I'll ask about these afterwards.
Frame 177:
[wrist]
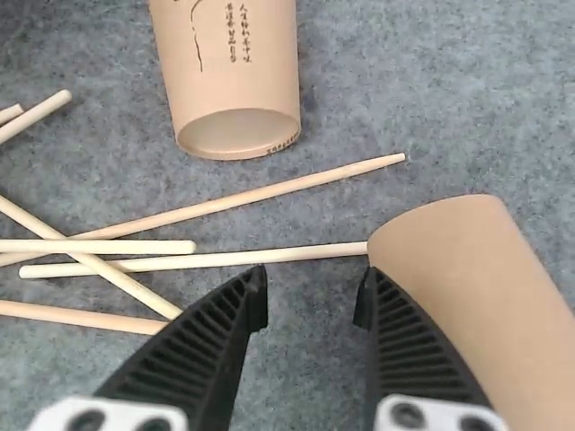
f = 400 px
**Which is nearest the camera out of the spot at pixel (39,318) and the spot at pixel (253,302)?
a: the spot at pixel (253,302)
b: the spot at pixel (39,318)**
a: the spot at pixel (253,302)

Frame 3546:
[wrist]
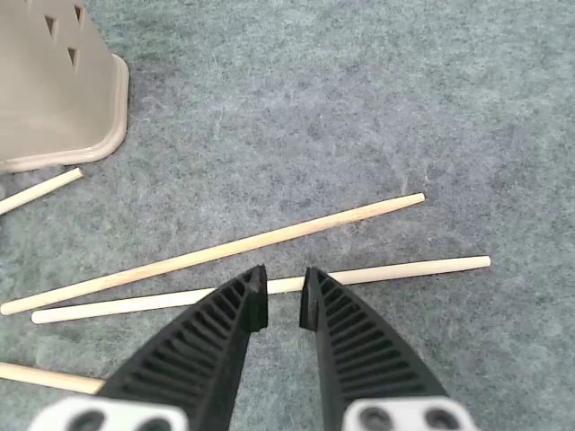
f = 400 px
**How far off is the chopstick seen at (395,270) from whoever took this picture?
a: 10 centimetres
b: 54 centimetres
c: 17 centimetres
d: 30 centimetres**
c: 17 centimetres

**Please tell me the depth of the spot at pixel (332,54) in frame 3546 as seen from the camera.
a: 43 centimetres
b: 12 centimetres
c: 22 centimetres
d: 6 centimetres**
c: 22 centimetres

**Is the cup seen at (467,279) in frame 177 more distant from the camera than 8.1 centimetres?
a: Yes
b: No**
a: Yes

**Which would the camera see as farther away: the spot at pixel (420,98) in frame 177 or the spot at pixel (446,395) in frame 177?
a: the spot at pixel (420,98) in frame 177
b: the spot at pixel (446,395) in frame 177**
a: the spot at pixel (420,98) in frame 177

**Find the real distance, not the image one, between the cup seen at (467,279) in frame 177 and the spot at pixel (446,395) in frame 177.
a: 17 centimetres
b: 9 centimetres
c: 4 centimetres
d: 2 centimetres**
c: 4 centimetres

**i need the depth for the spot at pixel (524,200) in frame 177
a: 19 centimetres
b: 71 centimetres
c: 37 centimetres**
a: 19 centimetres

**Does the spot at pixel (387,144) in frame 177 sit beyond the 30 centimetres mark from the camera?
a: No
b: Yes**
a: No

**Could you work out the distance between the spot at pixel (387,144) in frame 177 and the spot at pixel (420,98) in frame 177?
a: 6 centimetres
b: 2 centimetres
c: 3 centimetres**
c: 3 centimetres

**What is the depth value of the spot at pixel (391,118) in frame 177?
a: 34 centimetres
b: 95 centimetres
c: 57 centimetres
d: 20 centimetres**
d: 20 centimetres

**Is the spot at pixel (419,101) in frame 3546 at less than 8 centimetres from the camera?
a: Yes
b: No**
b: No

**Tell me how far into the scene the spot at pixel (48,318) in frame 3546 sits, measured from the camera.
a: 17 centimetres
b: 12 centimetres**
a: 17 centimetres

